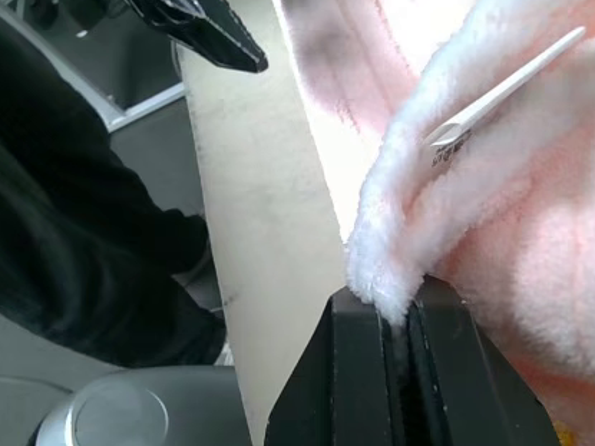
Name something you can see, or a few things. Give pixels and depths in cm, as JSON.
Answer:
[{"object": "small white loop tag", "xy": [503, 88], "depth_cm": 8.3}]

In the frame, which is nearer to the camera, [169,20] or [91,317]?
[169,20]

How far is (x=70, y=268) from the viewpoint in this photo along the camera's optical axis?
0.765m

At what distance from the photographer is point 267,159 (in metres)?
0.221

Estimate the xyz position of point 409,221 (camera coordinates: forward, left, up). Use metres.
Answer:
(0.084, -0.017, 0.000)

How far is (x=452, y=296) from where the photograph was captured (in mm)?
75

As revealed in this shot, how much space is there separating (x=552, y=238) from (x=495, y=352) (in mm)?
24

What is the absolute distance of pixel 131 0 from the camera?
6.57 inches

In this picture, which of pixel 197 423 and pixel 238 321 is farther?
pixel 197 423

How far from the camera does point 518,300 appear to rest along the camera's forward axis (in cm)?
8.2

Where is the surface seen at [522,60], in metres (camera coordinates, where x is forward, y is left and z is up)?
(0.086, -0.035, 0.025)

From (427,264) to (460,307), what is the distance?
1.1 cm

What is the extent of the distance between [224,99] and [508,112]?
0.587 feet

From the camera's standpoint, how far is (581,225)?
0.082 metres

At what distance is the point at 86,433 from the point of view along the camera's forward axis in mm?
338

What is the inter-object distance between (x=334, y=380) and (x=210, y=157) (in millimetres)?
185

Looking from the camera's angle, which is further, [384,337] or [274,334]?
[274,334]

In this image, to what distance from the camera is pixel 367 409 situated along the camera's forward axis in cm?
6.3
